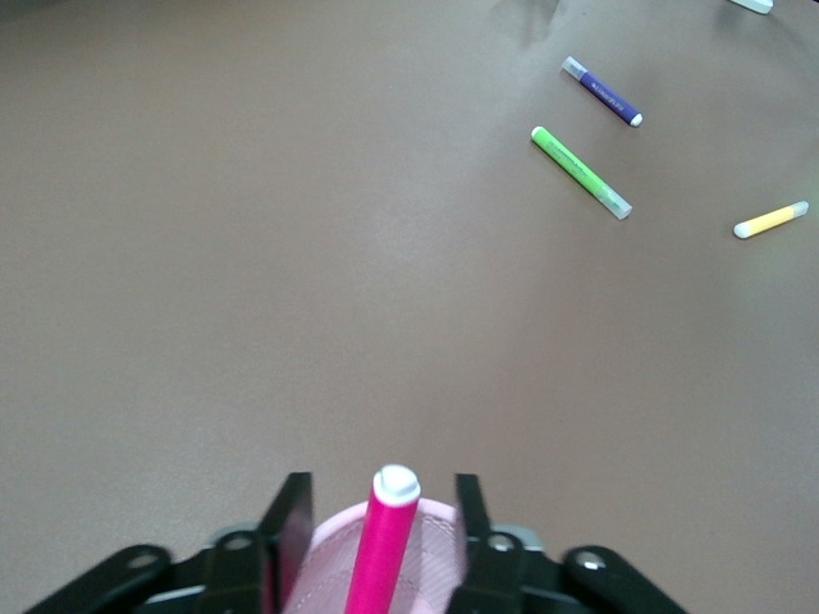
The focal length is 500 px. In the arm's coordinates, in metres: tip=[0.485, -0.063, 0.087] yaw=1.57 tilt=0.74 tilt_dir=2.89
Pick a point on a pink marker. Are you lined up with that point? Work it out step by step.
Pink marker: at (397, 489)
Spot straight below the gripper: (382, 500)
Offset right in the image: about 0.001 m
Offset up in the image: about -0.004 m
Image right, in the arm's axes = (cos(yaw), sin(yaw)) = (cos(1.57), sin(1.57)) = (0.001, 1.000)
Image up, in the arm's axes = (-sin(yaw), cos(yaw)) = (-1.000, 0.001)
Move = offset right * image right + offset up * image up = 0.001 * (0.001, 1.000) + (-0.004) * (-1.000, 0.001) = (0.004, 0.001) m
New position = tip + move = (0.485, -0.063) + (0.004, 0.001) = (0.489, -0.062) m
Length of the move = sqrt(0.004^2 + 0.001^2) = 0.004 m
Lined up (within 0.02 m)? 0.004 < 0.02, so yes
